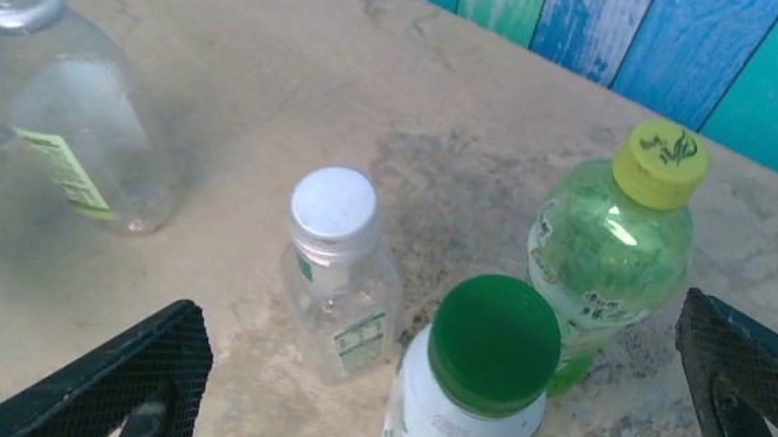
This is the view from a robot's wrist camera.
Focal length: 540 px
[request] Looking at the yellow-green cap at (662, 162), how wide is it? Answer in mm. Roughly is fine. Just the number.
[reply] 29
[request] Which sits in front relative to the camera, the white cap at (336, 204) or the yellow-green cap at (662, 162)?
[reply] yellow-green cap
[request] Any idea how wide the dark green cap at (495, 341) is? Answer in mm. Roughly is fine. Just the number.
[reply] 38
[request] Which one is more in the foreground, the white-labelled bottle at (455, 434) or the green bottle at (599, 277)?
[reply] white-labelled bottle
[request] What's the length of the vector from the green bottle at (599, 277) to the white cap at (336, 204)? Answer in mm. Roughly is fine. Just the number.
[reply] 113
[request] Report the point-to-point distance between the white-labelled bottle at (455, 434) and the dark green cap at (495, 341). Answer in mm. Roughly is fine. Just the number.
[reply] 42
